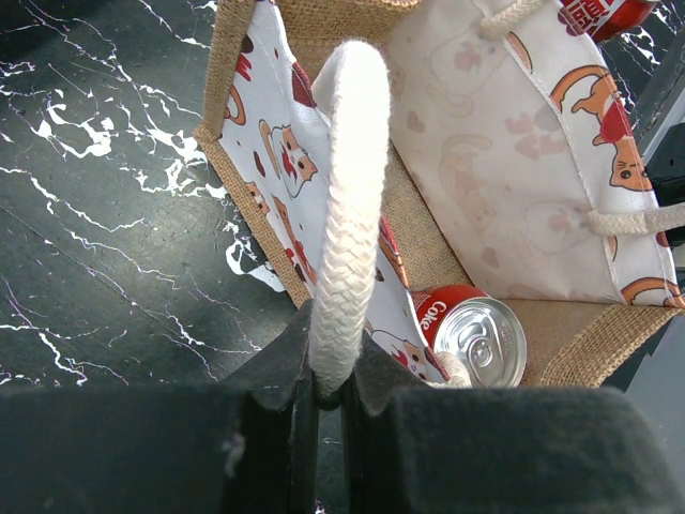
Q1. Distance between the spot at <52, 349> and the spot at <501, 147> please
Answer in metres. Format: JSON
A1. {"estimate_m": 0.284}

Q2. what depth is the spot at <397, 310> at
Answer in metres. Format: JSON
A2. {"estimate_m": 0.156}

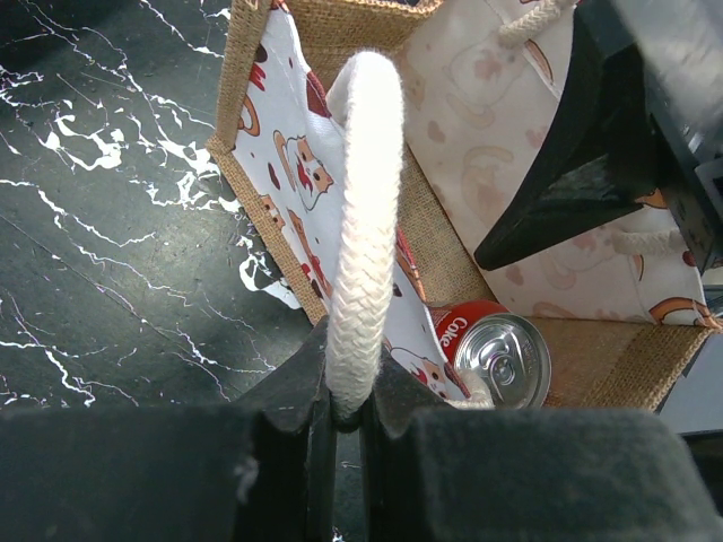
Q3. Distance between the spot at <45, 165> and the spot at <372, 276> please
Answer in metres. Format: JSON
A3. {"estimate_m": 0.257}

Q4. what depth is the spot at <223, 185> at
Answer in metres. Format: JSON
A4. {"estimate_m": 0.279}

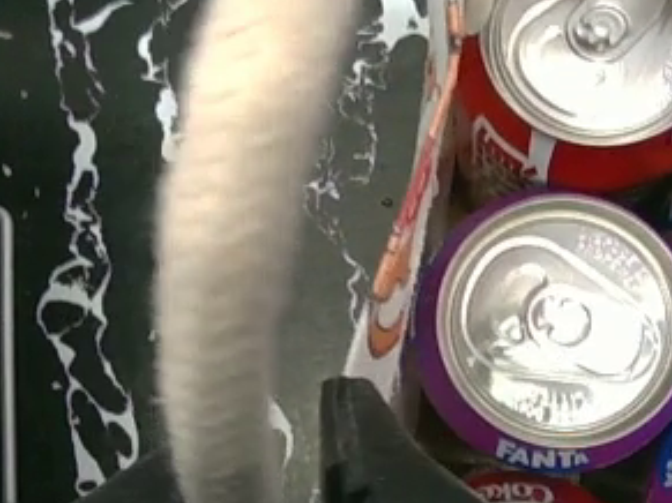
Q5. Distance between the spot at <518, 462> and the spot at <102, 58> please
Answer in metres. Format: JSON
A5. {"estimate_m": 0.230}

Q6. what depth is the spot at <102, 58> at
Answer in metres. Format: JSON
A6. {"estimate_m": 0.344}

